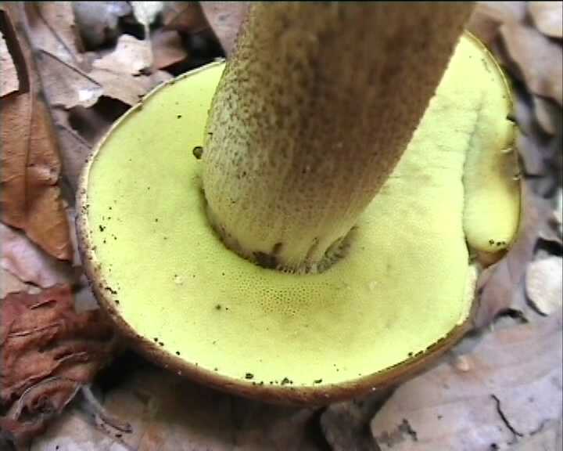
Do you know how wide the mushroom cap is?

89 mm

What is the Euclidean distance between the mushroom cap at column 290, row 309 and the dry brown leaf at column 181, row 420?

40 mm

